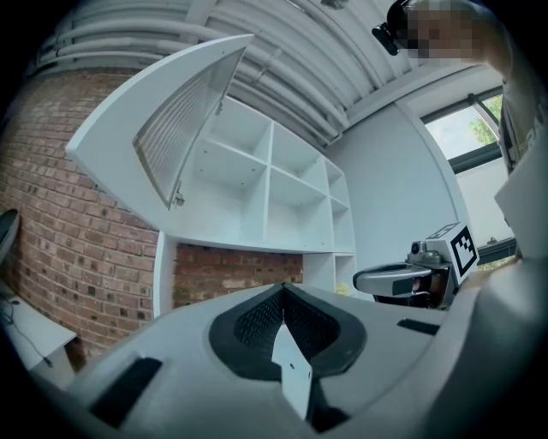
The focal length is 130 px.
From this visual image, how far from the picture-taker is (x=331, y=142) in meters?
1.28

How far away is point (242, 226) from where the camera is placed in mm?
571

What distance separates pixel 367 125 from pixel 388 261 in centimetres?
135.7

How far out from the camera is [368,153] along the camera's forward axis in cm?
103.1

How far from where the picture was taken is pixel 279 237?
74.1 cm

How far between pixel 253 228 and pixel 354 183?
114.5 centimetres

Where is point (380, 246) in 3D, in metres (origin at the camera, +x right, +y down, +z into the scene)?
(0.831, 0.215, 0.865)

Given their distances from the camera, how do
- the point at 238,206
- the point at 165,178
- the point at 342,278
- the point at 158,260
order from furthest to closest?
the point at 342,278, the point at 238,206, the point at 158,260, the point at 165,178

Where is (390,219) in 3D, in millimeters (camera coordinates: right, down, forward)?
(899, -5, 828)

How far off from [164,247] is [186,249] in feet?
0.94

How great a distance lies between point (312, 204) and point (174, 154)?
2.366 feet

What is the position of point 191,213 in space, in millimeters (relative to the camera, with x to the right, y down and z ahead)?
(-360, -24, 487)

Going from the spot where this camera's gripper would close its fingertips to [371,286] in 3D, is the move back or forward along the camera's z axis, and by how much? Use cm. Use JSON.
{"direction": "forward", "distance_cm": 3.2}

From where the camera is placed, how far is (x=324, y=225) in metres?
0.69

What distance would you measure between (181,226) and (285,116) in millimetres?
1378

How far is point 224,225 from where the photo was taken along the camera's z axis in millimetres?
568

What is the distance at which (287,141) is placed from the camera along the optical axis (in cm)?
69.6

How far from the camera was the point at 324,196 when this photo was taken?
0.71 m

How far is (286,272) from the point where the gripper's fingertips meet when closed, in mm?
739

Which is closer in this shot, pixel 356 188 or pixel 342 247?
pixel 342 247

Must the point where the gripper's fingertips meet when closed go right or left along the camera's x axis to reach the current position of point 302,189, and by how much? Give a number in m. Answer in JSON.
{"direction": "right", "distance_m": 0.125}

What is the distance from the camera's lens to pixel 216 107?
1.231 ft

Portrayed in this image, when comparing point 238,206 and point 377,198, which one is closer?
point 238,206

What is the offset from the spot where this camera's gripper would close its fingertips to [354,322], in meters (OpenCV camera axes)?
(0.030, -0.003, -0.062)

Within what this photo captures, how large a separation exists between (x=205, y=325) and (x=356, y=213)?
4.247ft

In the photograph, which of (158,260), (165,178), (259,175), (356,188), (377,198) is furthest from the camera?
(356,188)

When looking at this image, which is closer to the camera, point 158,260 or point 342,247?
point 158,260
